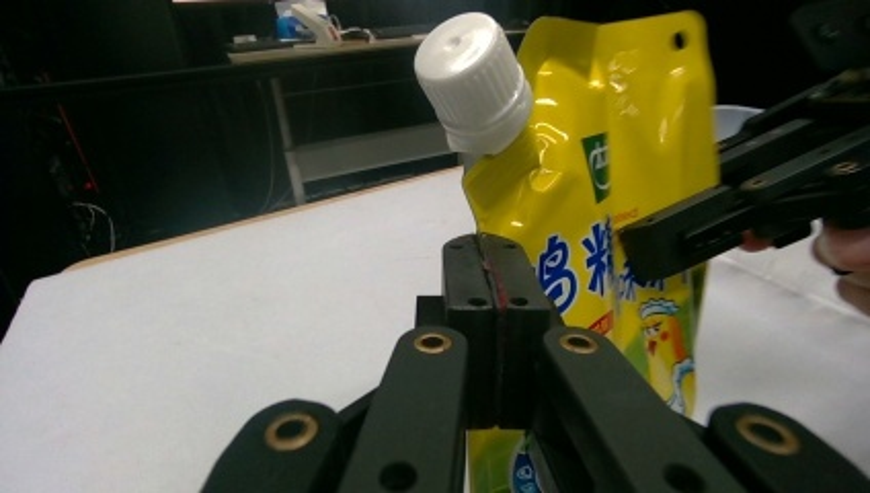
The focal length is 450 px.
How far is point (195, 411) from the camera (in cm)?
26.8
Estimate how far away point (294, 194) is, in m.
1.739
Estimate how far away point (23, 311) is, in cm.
36.8
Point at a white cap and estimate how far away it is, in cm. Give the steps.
Pixel: (466, 66)
Endpoints: (434, 104), (517, 64)
Size in pixels = √((517 - 434)² + (104 - 64)²) = 92 px
True size ≈ 2.1 cm
Depth = focal length × true size / size in pixels = 450 × 2.1 / 92 = 10.3 cm
